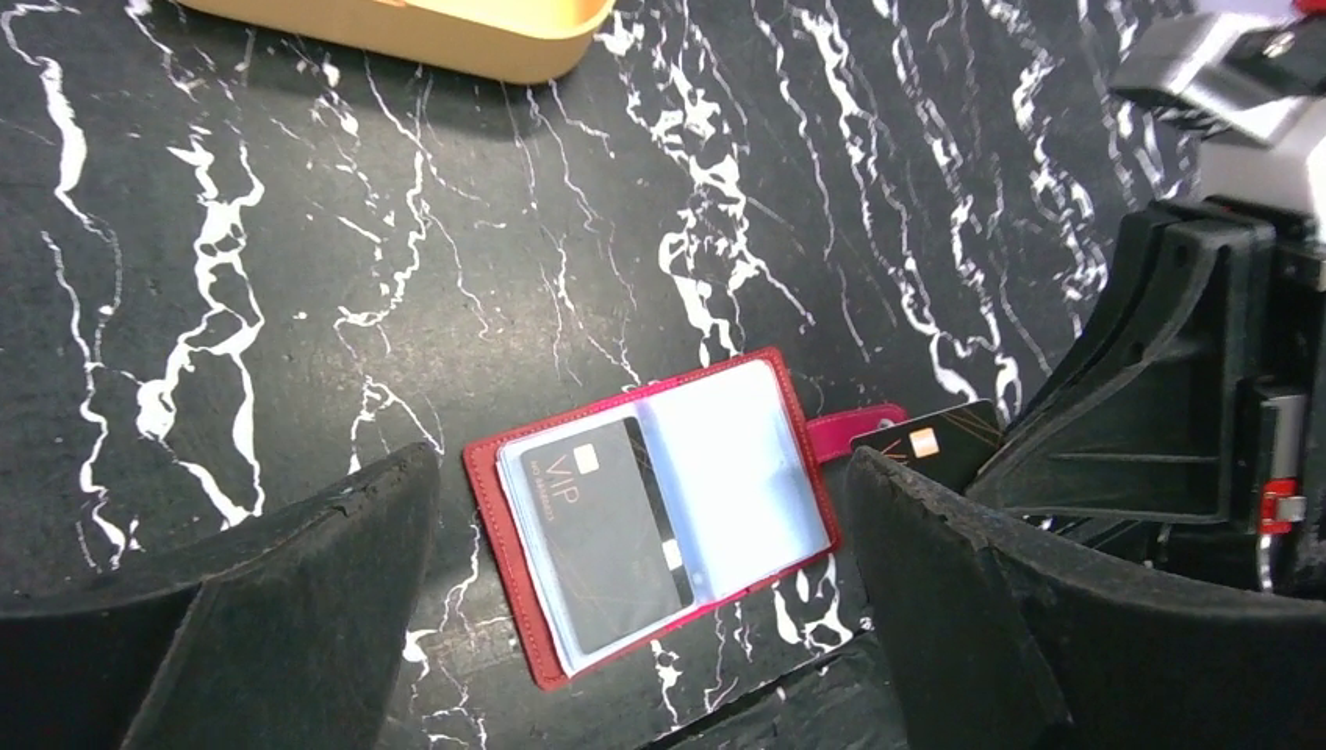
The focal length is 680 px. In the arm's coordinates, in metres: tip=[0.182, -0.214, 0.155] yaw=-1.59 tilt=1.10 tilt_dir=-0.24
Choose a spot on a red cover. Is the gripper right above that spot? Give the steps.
Red cover: at (480, 452)
Where the gripper would land: (510, 481)
Error right in the image ≈ -0.011 m
Error up in the image ≈ 0.012 m
Image right, in the arm's axes = (cos(yaw), sin(yaw)) = (cos(-1.59), sin(-1.59)) = (-0.019, -1.000)
Image up, in the arm's axes = (-sin(yaw), cos(yaw)) = (1.000, -0.019)
Move = error right × image right + error up × image up = -0.011 × (-0.019, -1.000) + 0.012 × (1.000, -0.019) = (0.012, 0.011) m
Target = tip + move = (0.182, -0.214) + (0.012, 0.011) = (0.194, -0.203) m
Length of the move = √(0.012² + 0.011²) = 0.016 m
Lined up (within 0.02 m)? 0.016 < 0.02, so yes
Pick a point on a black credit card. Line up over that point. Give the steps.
Black credit card: at (610, 538)
Where the gripper would land: (510, 481)
Error right in the image ≈ 0.042 m
Error up in the image ≈ -0.022 m
Image right, in the arm's axes = (cos(yaw), sin(yaw)) = (cos(-1.59), sin(-1.59)) = (-0.019, -1.000)
Image up, in the arm's axes = (-sin(yaw), cos(yaw)) = (1.000, -0.019)
Move = error right × image right + error up × image up = 0.042 × (-0.019, -1.000) + (-0.022) × (1.000, -0.019) = (-0.023, -0.042) m
Target = tip + move = (0.182, -0.214) + (-0.023, -0.042) = (0.159, -0.256) m
Length of the move = √((-0.023)² + (-0.042)²) = 0.048 m
Lined up to begin with (within 0.02 m)? 0.048 ≥ 0.02, so no
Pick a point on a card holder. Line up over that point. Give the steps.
Card holder: at (651, 496)
Where the gripper would land: (510, 481)
Error right in the image ≈ 0.060 m
Error up in the image ≈ -0.005 m
Image right, in the arm's axes = (cos(yaw), sin(yaw)) = (cos(-1.59), sin(-1.59)) = (-0.019, -1.000)
Image up, in the arm's axes = (-sin(yaw), cos(yaw)) = (1.000, -0.019)
Move = error right × image right + error up × image up = 0.060 × (-0.019, -1.000) + (-0.005) × (1.000, -0.019) = (-0.006, -0.060) m
Target = tip + move = (0.182, -0.214) + (-0.006, -0.060) = (0.176, -0.274) m
Length of the move = √((-0.006)² + (-0.060)²) = 0.060 m
Lined up to begin with (within 0.02 m)? 0.060 ≥ 0.02, so no
